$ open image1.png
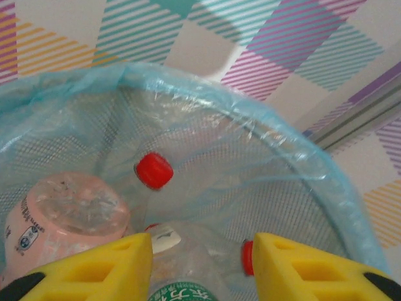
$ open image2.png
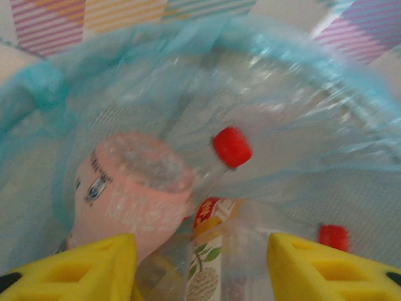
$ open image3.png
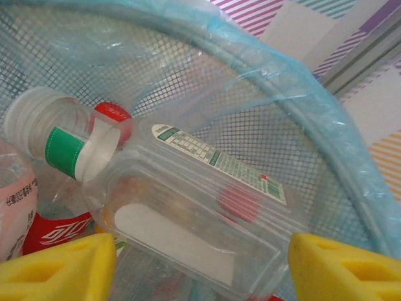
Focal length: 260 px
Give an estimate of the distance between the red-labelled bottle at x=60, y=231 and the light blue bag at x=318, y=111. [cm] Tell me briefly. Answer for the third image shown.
approx 19.7 centimeters
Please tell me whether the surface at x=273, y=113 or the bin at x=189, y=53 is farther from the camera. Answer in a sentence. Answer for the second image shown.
The surface at x=273, y=113 is further.
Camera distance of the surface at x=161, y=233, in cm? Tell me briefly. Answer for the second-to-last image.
13.4 centimeters from the camera.
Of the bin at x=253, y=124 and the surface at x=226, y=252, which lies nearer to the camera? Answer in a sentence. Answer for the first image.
I'd say the bin at x=253, y=124.
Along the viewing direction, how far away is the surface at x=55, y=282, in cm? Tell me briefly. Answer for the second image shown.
6.0 centimeters or so.
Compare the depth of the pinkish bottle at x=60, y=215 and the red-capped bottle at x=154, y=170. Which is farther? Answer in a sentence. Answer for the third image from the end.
The red-capped bottle is further.
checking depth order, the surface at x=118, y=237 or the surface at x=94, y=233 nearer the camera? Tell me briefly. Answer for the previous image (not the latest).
The surface at x=118, y=237, I think.
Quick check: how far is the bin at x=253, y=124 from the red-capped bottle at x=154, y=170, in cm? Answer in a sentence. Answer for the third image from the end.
It comes to 8.9 centimeters.
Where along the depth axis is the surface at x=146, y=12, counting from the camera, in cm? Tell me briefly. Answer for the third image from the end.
About 29.1 centimeters from the camera.
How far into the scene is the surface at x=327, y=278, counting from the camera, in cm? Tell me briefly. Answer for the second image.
Around 7.1 centimeters.
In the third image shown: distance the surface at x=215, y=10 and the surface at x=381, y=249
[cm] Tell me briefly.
Roughly 14.8 centimeters in a straight line.
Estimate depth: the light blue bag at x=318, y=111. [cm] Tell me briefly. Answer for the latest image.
Roughly 14.3 centimeters from the viewpoint.
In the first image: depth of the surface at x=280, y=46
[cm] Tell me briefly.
33.8 centimeters, roughly.
